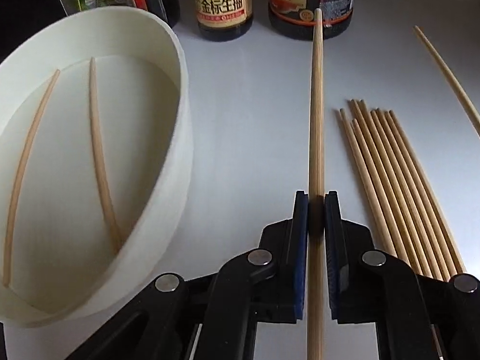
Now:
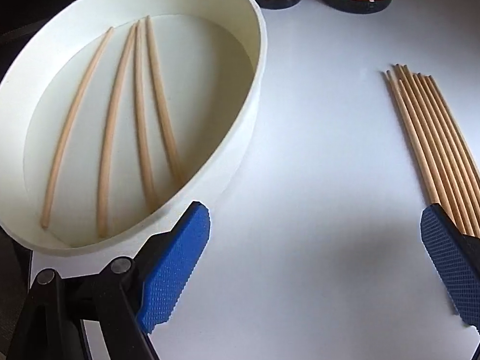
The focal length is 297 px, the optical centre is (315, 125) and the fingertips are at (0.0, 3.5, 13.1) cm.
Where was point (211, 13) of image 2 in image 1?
[145, 53]
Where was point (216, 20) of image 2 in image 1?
[151, 60]
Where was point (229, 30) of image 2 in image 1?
[163, 69]
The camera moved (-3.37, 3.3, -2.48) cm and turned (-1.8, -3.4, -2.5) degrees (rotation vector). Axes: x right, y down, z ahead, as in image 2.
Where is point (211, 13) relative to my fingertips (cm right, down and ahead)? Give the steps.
Match in image 1: (145, 53)
Lens distortion: too large to triangulate
Estimated depth ≈ 28.3 cm
Right of the camera ≈ -10.9 cm
Down from the camera ≈ -11.8 cm
Offset = (right, down, depth) − fingertips = (-10.9, -11.8, 28.3) − (0.0, 3.5, 13.1) = (-10.9, -15.3, 15.2) cm
Would closing now pinch that exact spot? no
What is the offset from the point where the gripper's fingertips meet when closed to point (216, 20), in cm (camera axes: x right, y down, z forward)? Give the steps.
Match in image 1: (151, 60)
Lens distortion: too large to triangulate
Estimated depth ≈ 28.6 cm
Right of the camera ≈ -10.4 cm
Down from the camera ≈ -11.0 cm
Offset = (right, down, depth) − fingertips = (-10.4, -11.0, 28.6) − (0.0, 3.5, 13.1) = (-10.4, -14.5, 15.5) cm
Would closing now pinch that exact spot? no
